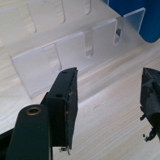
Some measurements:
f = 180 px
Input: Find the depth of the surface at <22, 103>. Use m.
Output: Roughly 0.196 m
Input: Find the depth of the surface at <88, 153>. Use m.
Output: Roughly 0.168 m
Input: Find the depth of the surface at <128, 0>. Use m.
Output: Roughly 0.215 m
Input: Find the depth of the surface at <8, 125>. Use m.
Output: Roughly 0.183 m
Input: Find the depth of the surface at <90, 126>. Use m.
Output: Roughly 0.182 m
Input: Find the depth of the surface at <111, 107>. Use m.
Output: Roughly 0.193 m
